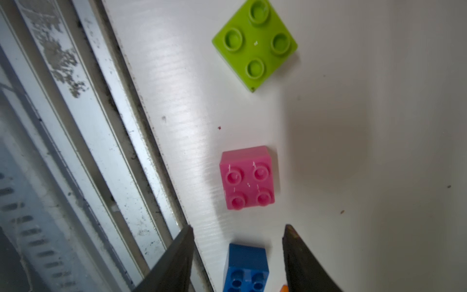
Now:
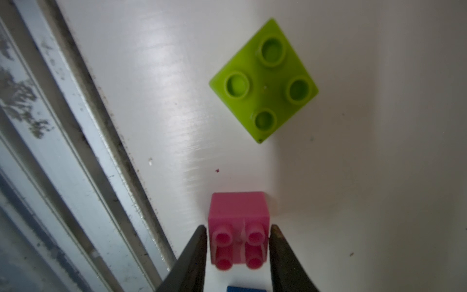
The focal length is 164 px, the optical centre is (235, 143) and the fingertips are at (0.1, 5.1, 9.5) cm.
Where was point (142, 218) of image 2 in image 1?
[155, 171]
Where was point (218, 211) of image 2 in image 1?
[228, 159]
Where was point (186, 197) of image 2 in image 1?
[194, 153]
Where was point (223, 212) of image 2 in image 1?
[232, 158]
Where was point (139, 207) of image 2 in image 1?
[153, 161]
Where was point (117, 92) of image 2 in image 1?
[139, 59]
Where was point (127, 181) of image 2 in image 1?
[144, 137]
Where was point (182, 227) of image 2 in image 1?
[189, 182]
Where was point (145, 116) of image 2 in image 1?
[160, 79]
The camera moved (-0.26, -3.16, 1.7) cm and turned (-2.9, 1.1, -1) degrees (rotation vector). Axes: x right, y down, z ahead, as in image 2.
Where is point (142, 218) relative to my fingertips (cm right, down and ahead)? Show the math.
Same point in image 1: (155, 171)
Lens distortion: small
Without the rotation = (155, 171) rotated by (2.9, -1.1, 1) degrees = (151, 161)
Shift in y = 161 − 218 = -57 px
Pixels from centre = 161 − 143 = 18 px
Depth = (focal length × move down − pixels from centre × move ahead) ÷ shift = (164 × (-3.16) − 18 × 1.7) ÷ (-57) = (-518.24 − 30.6) ÷ (-57) = -548.84 ÷ (-57) = 9.6 cm
Right of the camera ≈ -5.5 cm
Down from the camera ≈ 4.1 cm
Offset = (right, down, depth) − fingertips = (-5.5, 4.1, 9.6) − (0.1, 5.1, 9.5) = (-5.6, -1.0, 0.1) cm
Between the fingers? no
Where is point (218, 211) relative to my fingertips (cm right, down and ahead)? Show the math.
Same point in image 1: (228, 159)
Lens distortion: small
Without the rotation = (228, 159) rotated by (2.9, -1.1, 1) degrees = (225, 151)
Shift in y = 151 − 211 = -60 px
Pixels from centre = 151 − 143 = 8 px
Depth = (focal length × move down − pixels from centre × move ahead) ÷ shift = (164 × (-3.16) − 8 × 1.7) ÷ (-60) = (-518.24 − 13.6) ÷ (-60) = -531.84 ÷ (-60) = 8.9 cm
Right of the camera ≈ -0.9 cm
Down from the camera ≈ 3.4 cm
Offset = (right, down, depth) − fingertips = (-0.9, 3.4, 8.9) − (0.1, 5.1, 9.5) = (-1.0, -1.7, -0.6) cm
Between the fingers? maybe
